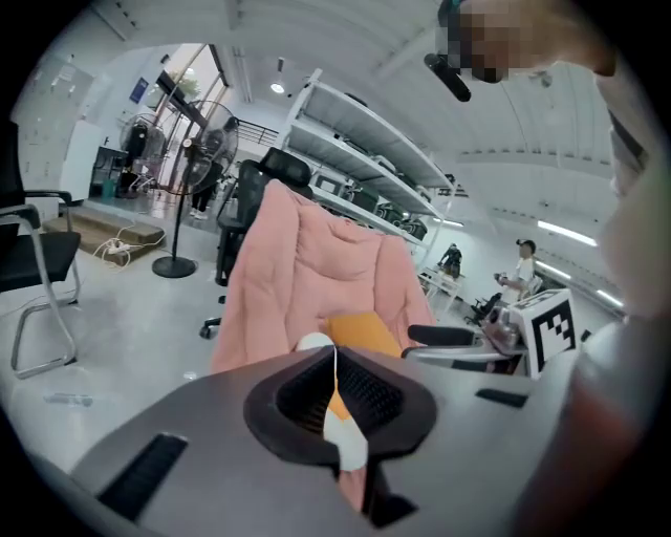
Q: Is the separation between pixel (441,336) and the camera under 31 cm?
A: Yes
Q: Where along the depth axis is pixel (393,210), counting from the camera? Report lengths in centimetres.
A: Roughly 162.9 cm
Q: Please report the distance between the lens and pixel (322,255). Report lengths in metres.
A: Roughly 0.520 m
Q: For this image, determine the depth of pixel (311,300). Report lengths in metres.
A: Roughly 0.480 m
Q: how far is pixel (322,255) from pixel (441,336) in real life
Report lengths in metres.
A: Roughly 0.404 m
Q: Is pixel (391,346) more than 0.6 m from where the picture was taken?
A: No
